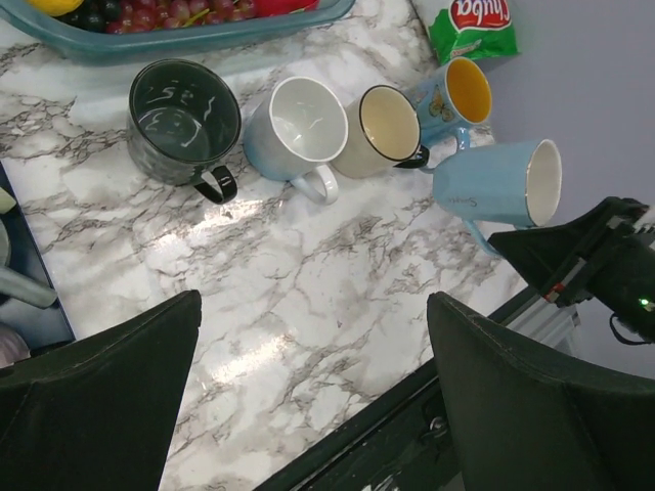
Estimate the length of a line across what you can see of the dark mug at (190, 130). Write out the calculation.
Real span: about 8.8 cm
Edges: (128, 127), (238, 133)
Apparent span = sqrt((238 - 128)^2 + (133 - 127)^2) = 110 px
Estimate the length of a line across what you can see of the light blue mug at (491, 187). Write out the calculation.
Real span: about 10.6 cm
Edges: (462, 217), (538, 140)
Apparent span = sqrt((538 - 462)^2 + (217 - 140)^2) = 108 px
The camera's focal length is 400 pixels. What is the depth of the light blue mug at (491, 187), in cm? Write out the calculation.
Distance = focal length * real span / apparent span = 400 * 10.6 / 108 = 39.3 cm
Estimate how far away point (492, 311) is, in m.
0.635
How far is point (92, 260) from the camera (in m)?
0.359
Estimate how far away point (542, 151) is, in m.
0.386
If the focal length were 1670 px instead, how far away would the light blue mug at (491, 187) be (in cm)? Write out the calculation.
Distance = focal length * real span / apparent span = 1670 * 10.6 / 108 = 163.9 cm
